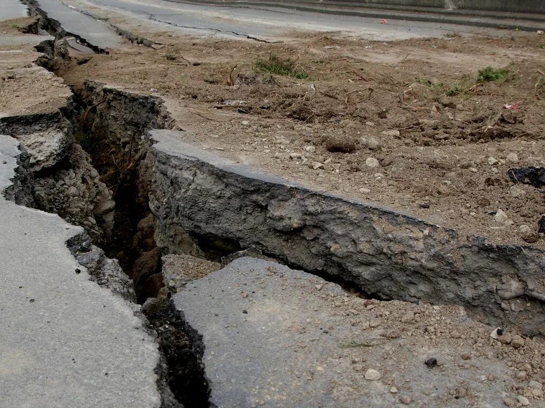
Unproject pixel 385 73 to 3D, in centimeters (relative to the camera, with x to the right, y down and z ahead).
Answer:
(124, -144, 720)

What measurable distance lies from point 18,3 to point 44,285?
22.8 meters

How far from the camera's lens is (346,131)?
5.03 metres

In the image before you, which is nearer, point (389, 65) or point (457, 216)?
point (457, 216)

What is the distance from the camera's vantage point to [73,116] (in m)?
6.40

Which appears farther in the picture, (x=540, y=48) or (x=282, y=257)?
(x=540, y=48)

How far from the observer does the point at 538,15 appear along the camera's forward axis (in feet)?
35.5

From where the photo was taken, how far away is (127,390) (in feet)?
7.56

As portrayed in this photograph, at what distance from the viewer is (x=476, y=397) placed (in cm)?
230

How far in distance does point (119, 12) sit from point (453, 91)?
15731 millimetres

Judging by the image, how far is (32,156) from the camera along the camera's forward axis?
5.20 metres

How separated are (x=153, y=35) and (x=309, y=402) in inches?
431

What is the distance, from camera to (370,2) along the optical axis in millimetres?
15362

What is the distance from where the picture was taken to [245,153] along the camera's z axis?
4.52 m

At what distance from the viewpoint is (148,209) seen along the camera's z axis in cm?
610

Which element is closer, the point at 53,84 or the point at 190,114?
the point at 190,114

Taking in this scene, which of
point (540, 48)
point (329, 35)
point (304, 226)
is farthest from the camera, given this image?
point (329, 35)

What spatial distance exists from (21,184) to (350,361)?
9.68 ft

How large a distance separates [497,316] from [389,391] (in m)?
1.01

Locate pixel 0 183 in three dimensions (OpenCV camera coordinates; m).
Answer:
(-1.81, -0.14, 4.33)

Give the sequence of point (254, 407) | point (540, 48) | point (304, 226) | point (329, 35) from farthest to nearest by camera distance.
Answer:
point (329, 35), point (540, 48), point (304, 226), point (254, 407)

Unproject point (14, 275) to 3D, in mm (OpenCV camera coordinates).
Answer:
(-1234, 340, 3117)

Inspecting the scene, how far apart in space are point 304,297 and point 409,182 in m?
1.25
